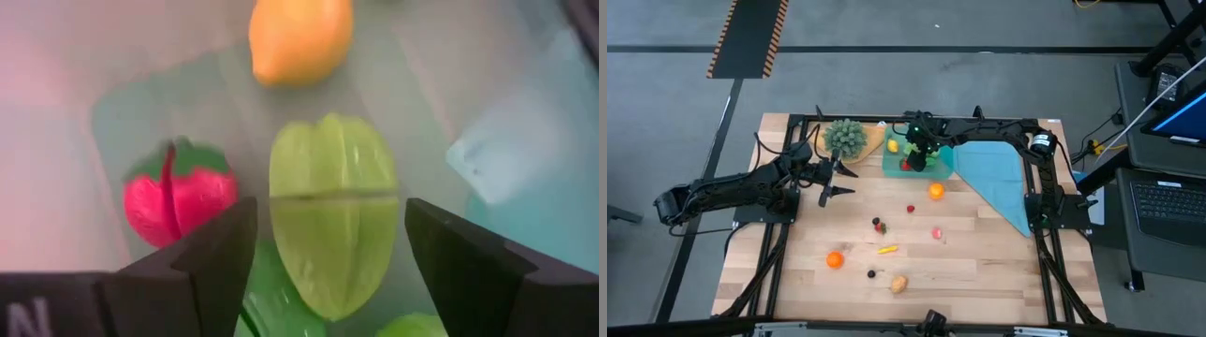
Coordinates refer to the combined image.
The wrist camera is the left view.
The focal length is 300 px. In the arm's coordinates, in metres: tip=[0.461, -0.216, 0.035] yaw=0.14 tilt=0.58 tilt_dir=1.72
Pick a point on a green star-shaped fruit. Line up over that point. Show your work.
Green star-shaped fruit: pixel (333, 210)
Spot straight below the gripper: (328, 217)
Gap right in the picture ~ 0.001 m
Gap up in the picture ~ 0.001 m
Picture right, in the arm's axes = (cos(yaw), sin(yaw)) = (cos(0.14), sin(0.14)) = (0.990, 0.140)
Picture up, in the arm's axes = (-sin(yaw), cos(yaw)) = (-0.140, 0.990)
Move = gap right * picture right + gap up * picture up = 0.001 * (0.990, 0.140) + 0.001 * (-0.140, 0.990) = (0.001, 0.001) m
Target = tip + move = (0.461, -0.216) + (0.001, 0.001) = (0.462, -0.215) m
Distance to move = sqrt(0.001**2 + 0.001**2) = 0.001 m
Lined up before the move (within 0.02 m)? 0.001 < 0.02, so yes
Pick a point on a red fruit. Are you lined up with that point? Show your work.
Red fruit: pixel (178, 202)
Spot straight below the gripper: (328, 217)
Gap right in the picture ~ -0.054 m
Gap up in the picture ~ 0.004 m
Picture right, in the arm's axes = (cos(yaw), sin(yaw)) = (cos(0.14), sin(0.14)) = (0.990, 0.140)
Picture up, in the arm's axes = (-sin(yaw), cos(yaw)) = (-0.140, 0.990)
Move = gap right * picture right + gap up * picture up = -0.054 * (0.990, 0.140) + 0.004 * (-0.140, 0.990) = (-0.054, -0.004) m
Target = tip + move = (0.461, -0.216) + (-0.054, -0.004) = (0.407, -0.220) m
Distance to move = sqrt((-0.054)**2 + (-0.004)**2) = 0.054 m
Lined up (within 0.02 m)? 0.054 >= 0.02, so no
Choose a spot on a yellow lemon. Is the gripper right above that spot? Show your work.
Yellow lemon: pixel (299, 38)
Spot straight below the gripper: (328, 217)
Gap right in the picture ~ -0.011 m
Gap up in the picture ~ 0.069 m
Picture right, in the arm's axes = (cos(yaw), sin(yaw)) = (cos(0.14), sin(0.14)) = (0.990, 0.140)
Picture up, in the arm's axes = (-sin(yaw), cos(yaw)) = (-0.140, 0.990)
Move = gap right * picture right + gap up * picture up = -0.011 * (0.990, 0.140) + 0.069 * (-0.140, 0.990) = (-0.021, 0.067) m
Target = tip + move = (0.461, -0.216) + (-0.021, 0.067) = (0.440, -0.149) m
Distance to move = sqrt((-0.021)**2 + 0.067**2) = 0.070 m
Lined up (within 0.02 m)? 0.070 >= 0.02, so no
